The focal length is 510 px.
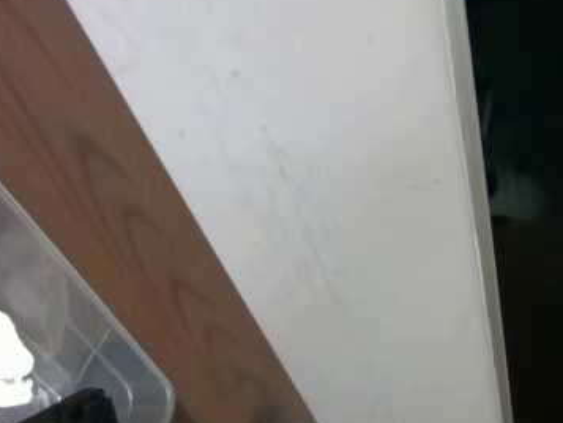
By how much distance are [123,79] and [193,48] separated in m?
0.09

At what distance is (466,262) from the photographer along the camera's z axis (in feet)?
2.28

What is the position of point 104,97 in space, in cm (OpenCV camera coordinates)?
(-18.8, -12.3, 58.7)

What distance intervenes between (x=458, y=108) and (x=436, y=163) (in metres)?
0.07

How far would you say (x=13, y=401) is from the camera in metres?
0.39

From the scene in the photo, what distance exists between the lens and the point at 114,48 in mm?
581

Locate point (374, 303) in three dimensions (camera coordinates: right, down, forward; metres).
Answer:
(0.144, 0.142, 0.772)

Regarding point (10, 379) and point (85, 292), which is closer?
point (85, 292)

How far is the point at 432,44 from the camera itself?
1.713 ft

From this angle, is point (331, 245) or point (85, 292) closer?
point (85, 292)

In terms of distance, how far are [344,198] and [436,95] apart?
17.5cm

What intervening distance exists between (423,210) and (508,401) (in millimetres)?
492

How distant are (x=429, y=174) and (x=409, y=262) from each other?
0.493 feet

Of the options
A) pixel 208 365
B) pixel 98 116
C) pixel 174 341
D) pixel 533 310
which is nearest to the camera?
pixel 98 116

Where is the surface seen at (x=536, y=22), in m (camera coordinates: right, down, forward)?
(0.258, -0.191, 0.497)

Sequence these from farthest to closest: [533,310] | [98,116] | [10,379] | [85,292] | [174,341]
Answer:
1. [533,310]
2. [174,341]
3. [98,116]
4. [10,379]
5. [85,292]

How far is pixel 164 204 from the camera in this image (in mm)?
658

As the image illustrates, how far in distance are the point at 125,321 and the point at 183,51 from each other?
290mm

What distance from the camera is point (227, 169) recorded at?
658 millimetres

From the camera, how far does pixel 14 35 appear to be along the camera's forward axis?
1.599 feet

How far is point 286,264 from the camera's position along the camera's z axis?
745mm

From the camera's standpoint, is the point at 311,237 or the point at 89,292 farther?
the point at 311,237

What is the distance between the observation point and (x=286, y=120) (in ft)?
1.97
